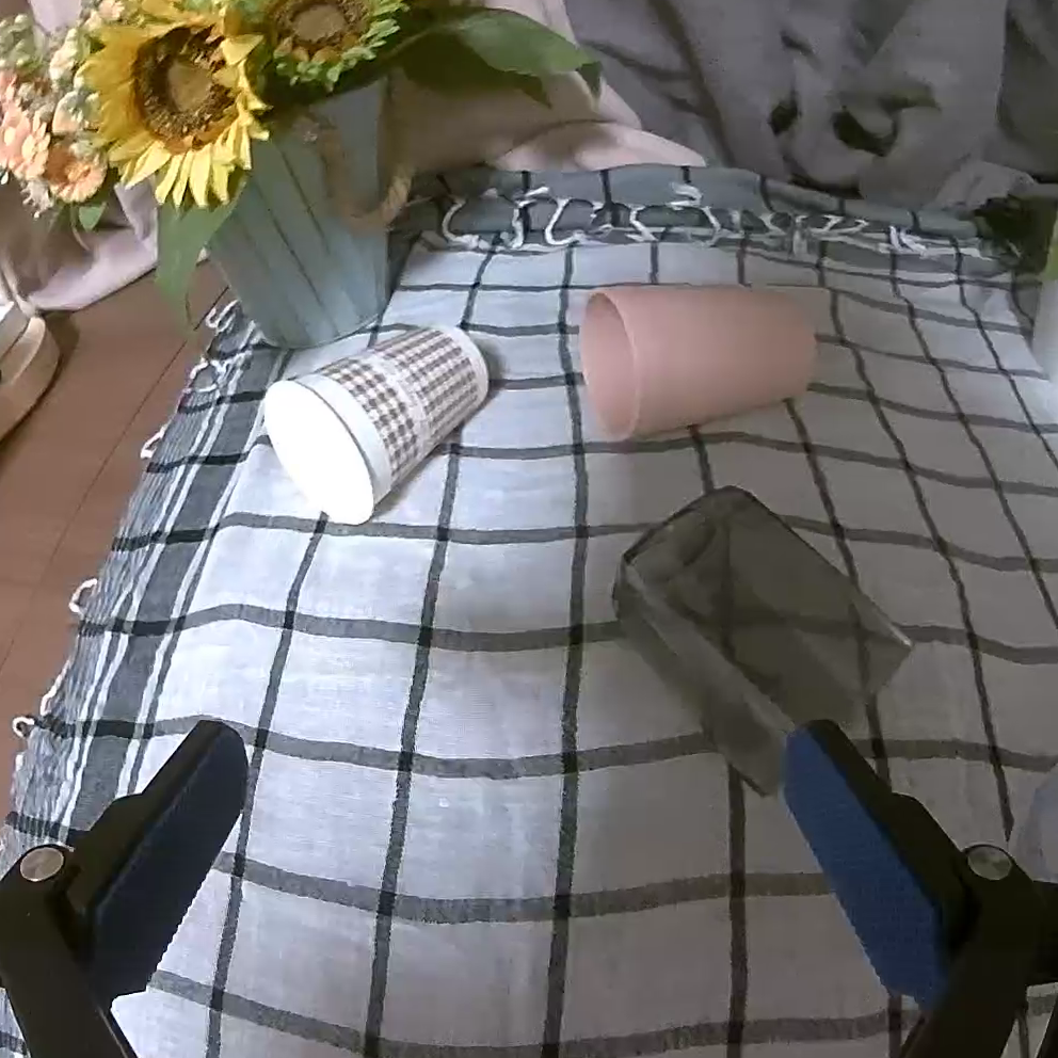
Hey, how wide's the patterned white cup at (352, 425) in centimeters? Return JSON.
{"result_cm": 5.9}
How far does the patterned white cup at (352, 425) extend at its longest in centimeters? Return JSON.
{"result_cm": 10.8}
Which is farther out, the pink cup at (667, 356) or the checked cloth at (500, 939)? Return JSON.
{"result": "pink cup"}
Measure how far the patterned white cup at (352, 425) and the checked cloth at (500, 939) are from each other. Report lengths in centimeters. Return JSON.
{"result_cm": 20.4}
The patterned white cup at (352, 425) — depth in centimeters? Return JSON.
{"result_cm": 26.1}
